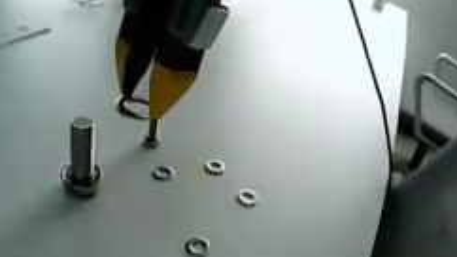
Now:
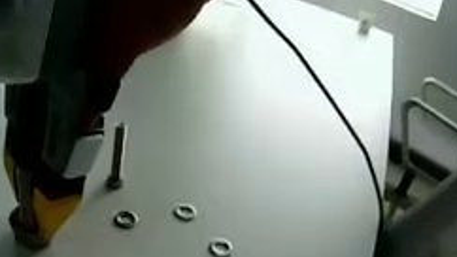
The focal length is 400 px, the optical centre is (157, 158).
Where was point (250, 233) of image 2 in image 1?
[273, 184]
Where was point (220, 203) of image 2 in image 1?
[245, 160]
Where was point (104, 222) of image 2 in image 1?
[144, 175]
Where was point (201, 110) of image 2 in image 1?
[225, 79]
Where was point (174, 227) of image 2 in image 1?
[206, 180]
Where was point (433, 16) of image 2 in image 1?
out of view
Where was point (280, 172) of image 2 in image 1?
[298, 136]
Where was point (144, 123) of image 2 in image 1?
hidden
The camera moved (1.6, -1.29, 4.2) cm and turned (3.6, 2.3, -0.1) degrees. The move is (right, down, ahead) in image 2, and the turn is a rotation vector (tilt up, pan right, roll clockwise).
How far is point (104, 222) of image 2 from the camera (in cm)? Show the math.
Match in image 1: (144, 175)
Lens distortion: small
With the camera's turn undone = (144, 175) rotated by (-3.6, -2.3, 0.1) degrees = (128, 200)
Parallax in x = 128 - 104 = 24 px
Pixels from centre = 128 - 157 = -29 px
Depth = (focal length * move right - pixels from centre * move ahead) / parallax = (400 * 1.6 - (-29) * 4.2) / 24 = (640 - (-121.8)) / 24 = 761.8 / 24 = 31.7 cm
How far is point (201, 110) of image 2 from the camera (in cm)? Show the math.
Match in image 1: (225, 79)
Lens distortion: small
With the camera's turn undone = (225, 79) rotated by (-3.6, -2.3, 0.1) degrees = (208, 105)
Parallax in x = 208 - 201 = 7 px, too small to triangulate
Depth by eye ≈ 52.5 cm
